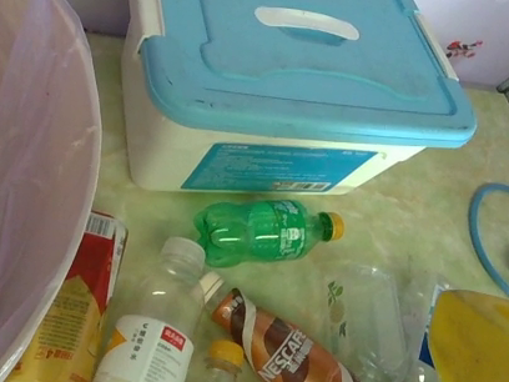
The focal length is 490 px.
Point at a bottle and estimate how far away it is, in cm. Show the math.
Pixel: (265, 230)
Endpoints: (266, 201), (273, 259)
Span in pixels = sqrt((273 - 266)^2 + (259 - 201)^2) = 58 px
Real span: about 5.6 cm
Distance = focal length * real span / span in pixels = 490 * 5.6 / 58 = 47.3 cm
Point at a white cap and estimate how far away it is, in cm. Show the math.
Pixel: (176, 247)
Endpoints: (165, 244), (203, 257)
Span in pixels = sqrt((203 - 165)^2 + (257 - 244)^2) = 40 px
Real span: about 3.8 cm
Distance = focal length * real span / span in pixels = 490 * 3.8 / 40 = 46.5 cm
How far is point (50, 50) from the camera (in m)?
0.20
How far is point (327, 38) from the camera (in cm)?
46.6
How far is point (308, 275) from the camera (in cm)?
52.4
